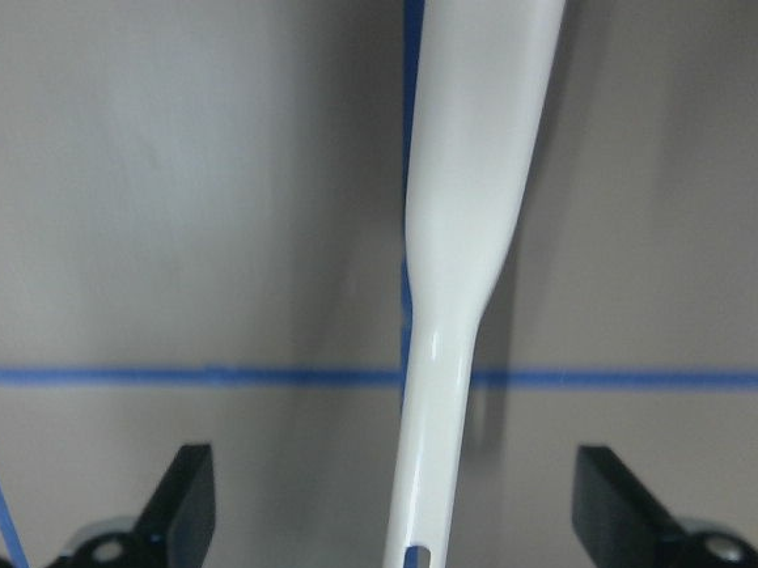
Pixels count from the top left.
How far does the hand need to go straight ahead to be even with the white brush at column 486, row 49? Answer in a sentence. Projected onto the approach axis, the distance from the fingertips to the white brush at column 486, row 49 comes to 0.041 metres.
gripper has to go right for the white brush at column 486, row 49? Yep.
